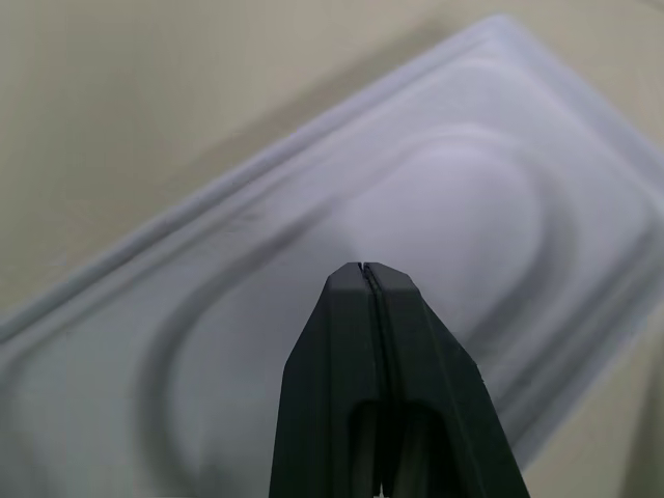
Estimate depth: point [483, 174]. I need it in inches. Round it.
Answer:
I'd estimate 5 inches.
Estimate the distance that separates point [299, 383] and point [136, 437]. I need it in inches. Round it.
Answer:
Roughly 2 inches in a straight line.
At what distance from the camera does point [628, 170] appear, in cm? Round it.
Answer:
I'd say 12 centimetres.
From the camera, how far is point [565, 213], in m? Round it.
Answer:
About 0.11 metres.
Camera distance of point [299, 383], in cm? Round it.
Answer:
It's 6 centimetres away.
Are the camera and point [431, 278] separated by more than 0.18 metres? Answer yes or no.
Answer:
no
